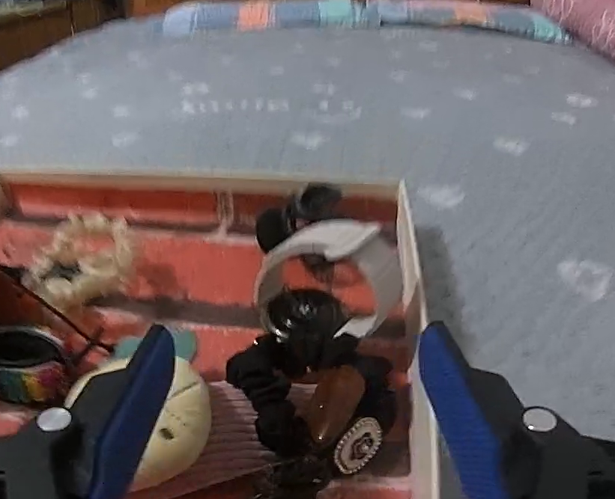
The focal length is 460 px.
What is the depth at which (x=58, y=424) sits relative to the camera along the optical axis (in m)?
0.07

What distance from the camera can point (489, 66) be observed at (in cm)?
78.3

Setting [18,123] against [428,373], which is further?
[18,123]

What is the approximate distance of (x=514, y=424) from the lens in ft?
0.25

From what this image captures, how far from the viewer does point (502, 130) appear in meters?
0.47

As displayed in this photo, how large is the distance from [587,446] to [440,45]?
42.01 inches

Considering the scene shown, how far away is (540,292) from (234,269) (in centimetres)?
18.0

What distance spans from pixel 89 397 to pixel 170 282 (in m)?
0.18

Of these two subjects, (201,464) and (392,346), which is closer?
(201,464)

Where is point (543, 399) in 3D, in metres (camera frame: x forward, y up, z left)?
(0.181, -0.070, -0.105)

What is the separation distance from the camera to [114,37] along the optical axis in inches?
48.99

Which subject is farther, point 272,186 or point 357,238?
point 272,186

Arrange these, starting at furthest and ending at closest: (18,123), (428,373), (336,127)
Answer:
(18,123)
(336,127)
(428,373)

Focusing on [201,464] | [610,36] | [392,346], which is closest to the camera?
[201,464]

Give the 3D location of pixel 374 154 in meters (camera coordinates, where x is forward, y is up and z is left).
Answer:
(0.419, 0.087, -0.063)

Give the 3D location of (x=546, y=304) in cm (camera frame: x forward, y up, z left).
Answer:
(23.4, -3.3, -13.4)

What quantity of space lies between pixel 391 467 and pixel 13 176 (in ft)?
1.16

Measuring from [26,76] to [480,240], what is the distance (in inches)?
40.06

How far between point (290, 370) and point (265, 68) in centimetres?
68.8

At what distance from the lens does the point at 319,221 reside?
0.835ft

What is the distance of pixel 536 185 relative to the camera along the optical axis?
0.35m

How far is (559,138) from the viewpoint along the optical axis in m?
0.45

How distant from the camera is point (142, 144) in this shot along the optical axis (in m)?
0.46
